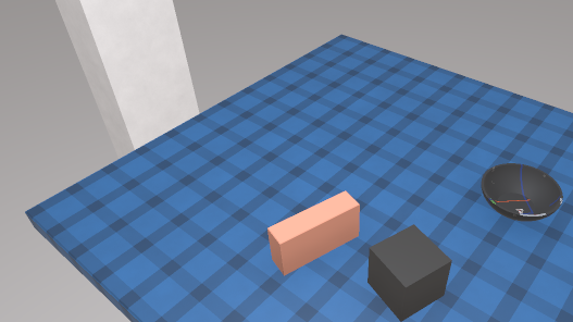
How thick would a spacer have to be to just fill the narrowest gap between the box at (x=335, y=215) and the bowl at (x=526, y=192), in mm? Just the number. 137
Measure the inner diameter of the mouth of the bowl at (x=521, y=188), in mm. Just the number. 79
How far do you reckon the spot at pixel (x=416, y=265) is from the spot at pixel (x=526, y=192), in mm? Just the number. 205
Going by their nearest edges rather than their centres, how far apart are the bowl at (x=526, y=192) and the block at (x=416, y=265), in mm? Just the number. 102
